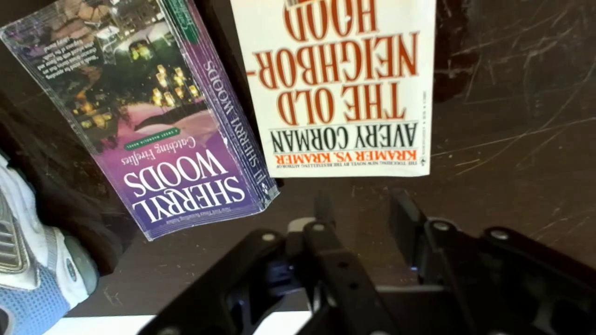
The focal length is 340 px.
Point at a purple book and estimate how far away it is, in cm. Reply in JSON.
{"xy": [172, 139], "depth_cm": 23.3}
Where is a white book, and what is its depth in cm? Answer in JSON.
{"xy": [342, 93], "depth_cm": 20.3}
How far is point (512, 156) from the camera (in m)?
0.213
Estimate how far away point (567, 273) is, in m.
0.099
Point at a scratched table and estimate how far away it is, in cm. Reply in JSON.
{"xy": [507, 195], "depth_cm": 22.7}
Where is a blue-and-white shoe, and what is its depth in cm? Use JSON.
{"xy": [44, 265], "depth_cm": 34.9}
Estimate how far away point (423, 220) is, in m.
0.135
